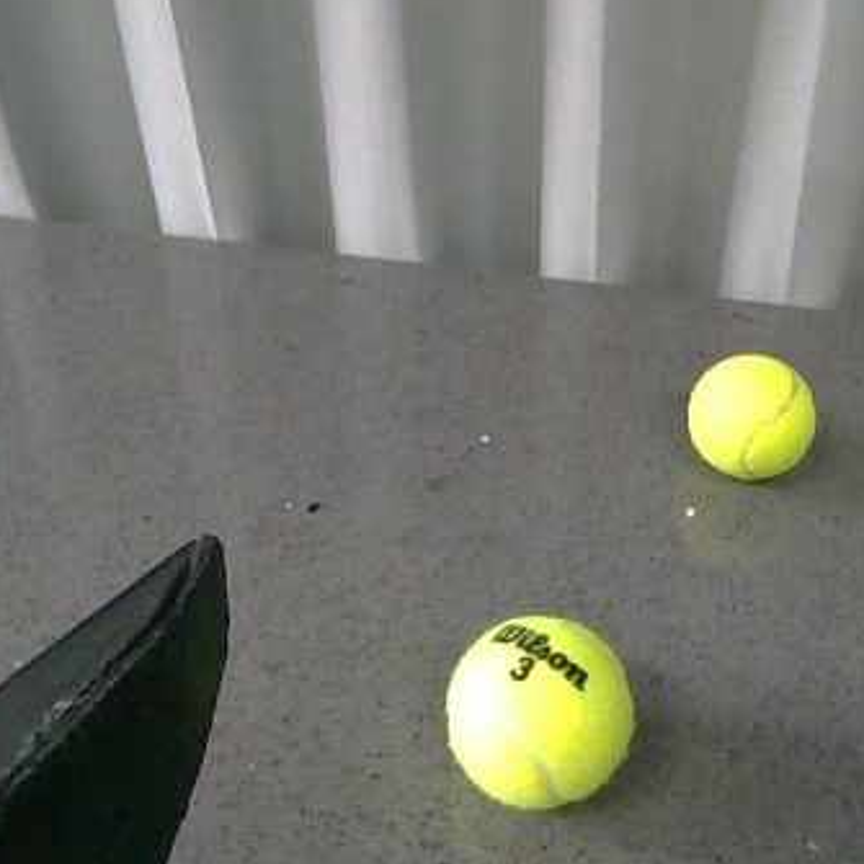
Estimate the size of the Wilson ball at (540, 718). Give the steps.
Physical span ≈ 6.6 cm
Edge pixels: (515, 617), (562, 805)
Span in pixels = sqrt((562 - 515)^2 + (805 - 617)^2) = 194 px
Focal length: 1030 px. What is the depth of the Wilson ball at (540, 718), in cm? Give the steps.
Distance from the camera = focal length * physical span / span in pixels = 1030 * 6.6 / 194 = 35.0 cm
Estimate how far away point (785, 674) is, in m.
0.441
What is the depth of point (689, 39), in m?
0.658
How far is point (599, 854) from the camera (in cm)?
36.5
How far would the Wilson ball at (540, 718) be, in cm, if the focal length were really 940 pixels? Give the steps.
Distance from the camera = focal length * physical span / span in pixels = 940 * 6.6 / 194 = 32.0 cm
